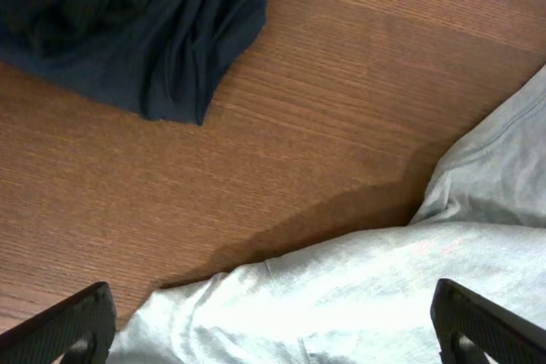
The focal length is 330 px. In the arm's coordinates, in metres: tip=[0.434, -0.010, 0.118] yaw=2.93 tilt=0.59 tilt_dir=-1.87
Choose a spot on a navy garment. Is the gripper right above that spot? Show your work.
Navy garment: at (148, 65)
Where the gripper would land: (262, 256)
Gap right in the picture ≈ -0.072 m
Gap up in the picture ≈ 0.116 m
Picture right, in the arm's axes = (cos(yaw), sin(yaw)) = (cos(2.93), sin(2.93)) = (-0.978, 0.210)
Picture up, in the arm's axes = (-sin(yaw), cos(yaw)) = (-0.210, -0.978)
Move = gap right × picture right + gap up × picture up = -0.072 × (-0.978, 0.210) + 0.116 × (-0.210, -0.978) = (0.046, -0.129) m
Goal = tip + move = (0.434, -0.010) + (0.046, -0.129) = (0.480, -0.139) m
Length of the move = √(0.046² + (-0.129)²) = 0.137 m
Lined up (within 0.02 m)? 0.137 ≥ 0.02, so no
